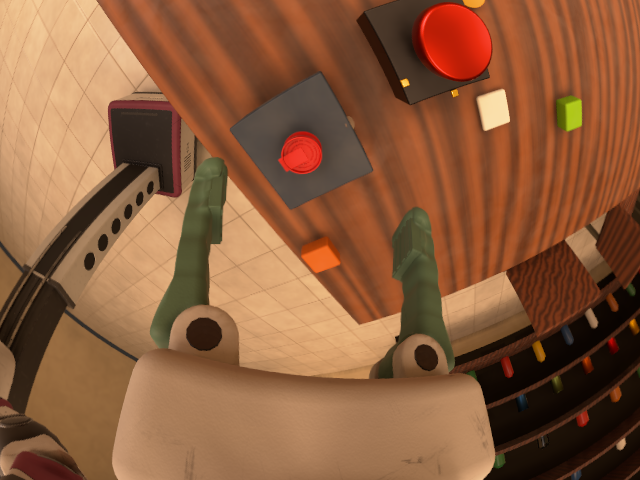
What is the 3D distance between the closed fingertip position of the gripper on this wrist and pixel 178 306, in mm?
94

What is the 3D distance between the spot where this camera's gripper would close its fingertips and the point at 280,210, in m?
0.22

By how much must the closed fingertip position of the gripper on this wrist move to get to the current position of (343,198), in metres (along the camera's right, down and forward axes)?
(0.034, -0.036, 0.199)

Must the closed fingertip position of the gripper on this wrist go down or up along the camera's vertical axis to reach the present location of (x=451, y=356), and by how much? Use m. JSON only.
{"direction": "down", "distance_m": 0.062}

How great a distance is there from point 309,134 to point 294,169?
0.114 ft

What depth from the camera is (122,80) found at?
71.3 centimetres

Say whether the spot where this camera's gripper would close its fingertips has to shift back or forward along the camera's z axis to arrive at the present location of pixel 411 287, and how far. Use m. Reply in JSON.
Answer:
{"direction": "back", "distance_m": 0.032}

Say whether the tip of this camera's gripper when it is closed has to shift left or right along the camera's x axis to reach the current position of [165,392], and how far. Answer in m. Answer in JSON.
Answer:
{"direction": "left", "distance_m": 0.025}

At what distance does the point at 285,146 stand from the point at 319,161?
0.107 feet

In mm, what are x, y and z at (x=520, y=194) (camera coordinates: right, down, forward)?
(347, -79, 314)

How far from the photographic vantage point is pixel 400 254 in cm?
12.1

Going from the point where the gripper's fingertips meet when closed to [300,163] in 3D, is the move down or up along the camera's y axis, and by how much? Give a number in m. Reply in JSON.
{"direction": "up", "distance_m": 0.047}

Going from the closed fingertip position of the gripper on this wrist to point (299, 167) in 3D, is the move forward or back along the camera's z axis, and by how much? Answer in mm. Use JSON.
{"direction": "forward", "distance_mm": 79}

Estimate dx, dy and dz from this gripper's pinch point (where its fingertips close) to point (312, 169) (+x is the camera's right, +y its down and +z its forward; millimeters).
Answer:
(-5, -42, 77)

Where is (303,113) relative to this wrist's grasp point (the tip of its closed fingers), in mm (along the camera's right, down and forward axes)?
(-13, -90, 60)

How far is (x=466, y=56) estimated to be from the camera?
123mm

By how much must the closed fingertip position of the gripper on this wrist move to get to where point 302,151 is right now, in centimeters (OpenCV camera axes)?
(-1.4, -5.5, 6.7)

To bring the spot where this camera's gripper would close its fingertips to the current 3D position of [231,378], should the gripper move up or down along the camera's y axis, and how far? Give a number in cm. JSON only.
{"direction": "down", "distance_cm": 4.7}

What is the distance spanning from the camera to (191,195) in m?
0.09

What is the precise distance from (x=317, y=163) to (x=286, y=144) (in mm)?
33
